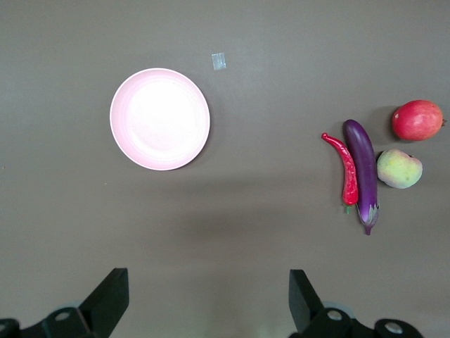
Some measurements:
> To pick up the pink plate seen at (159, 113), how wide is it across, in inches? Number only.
7.8
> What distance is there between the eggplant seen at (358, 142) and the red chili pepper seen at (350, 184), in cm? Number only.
8.7
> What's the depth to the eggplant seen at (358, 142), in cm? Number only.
53.1
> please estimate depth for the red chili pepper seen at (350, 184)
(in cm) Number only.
55.4
